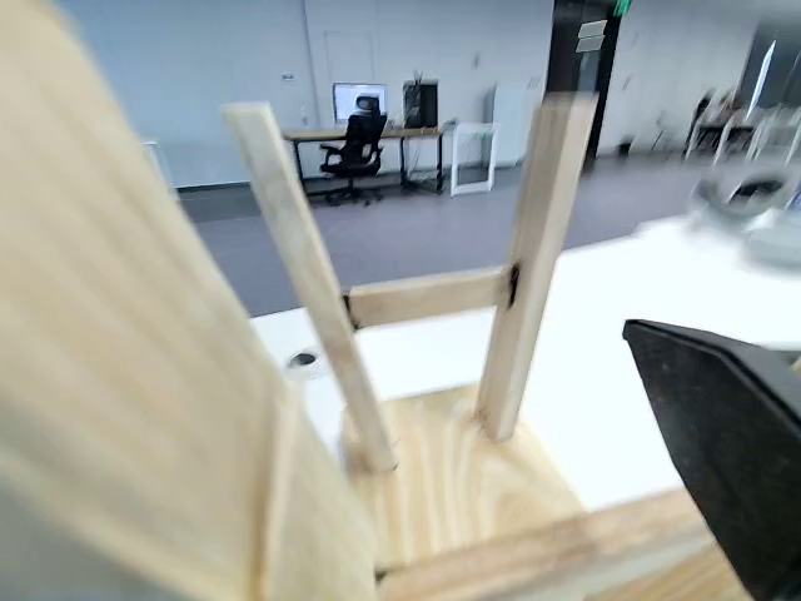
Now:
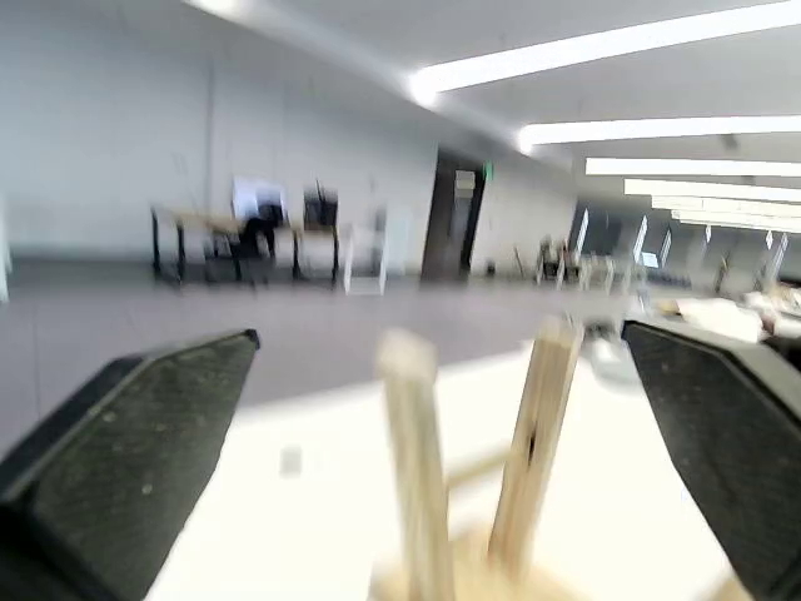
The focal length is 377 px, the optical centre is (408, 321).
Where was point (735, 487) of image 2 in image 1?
on the gripper
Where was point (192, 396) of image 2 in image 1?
on the gripper
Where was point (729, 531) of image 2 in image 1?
on the gripper
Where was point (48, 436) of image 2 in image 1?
on the gripper
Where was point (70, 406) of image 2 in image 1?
on the gripper
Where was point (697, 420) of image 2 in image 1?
on the gripper
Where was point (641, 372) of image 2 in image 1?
on the gripper
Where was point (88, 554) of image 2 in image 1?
on the gripper
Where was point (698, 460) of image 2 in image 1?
on the gripper
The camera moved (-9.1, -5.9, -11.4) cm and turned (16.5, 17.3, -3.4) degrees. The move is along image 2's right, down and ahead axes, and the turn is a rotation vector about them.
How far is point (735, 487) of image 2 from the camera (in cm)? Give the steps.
In image 1: it moves with the camera, so can't triangulate
Depth by eye ≈ 6.3 cm
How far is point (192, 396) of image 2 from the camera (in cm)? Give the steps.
In image 1: it moves with the camera, so can't triangulate
Depth by eye ≈ 7.1 cm
